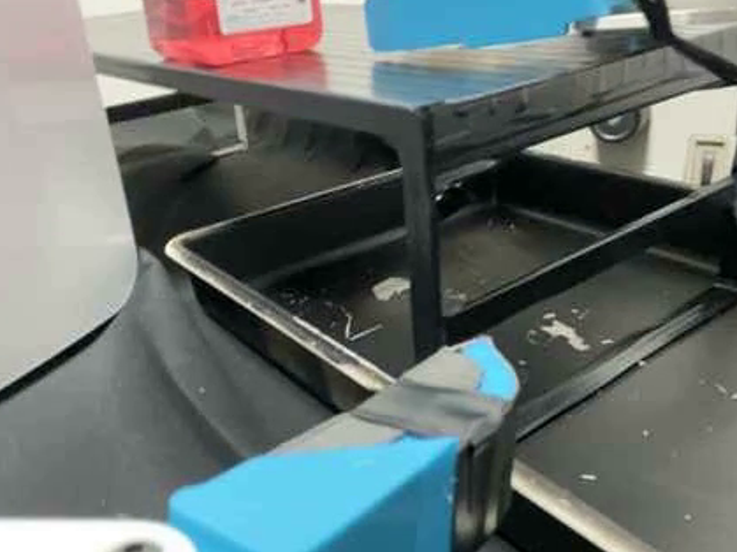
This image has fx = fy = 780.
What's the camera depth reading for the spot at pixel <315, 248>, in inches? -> Roughly 21.0 inches.
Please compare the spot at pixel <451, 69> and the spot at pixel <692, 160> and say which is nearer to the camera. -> The spot at pixel <451, 69>.
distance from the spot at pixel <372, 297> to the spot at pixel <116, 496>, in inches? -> Roughly 8.1 inches.
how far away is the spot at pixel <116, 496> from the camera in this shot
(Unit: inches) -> Roughly 12.9 inches.
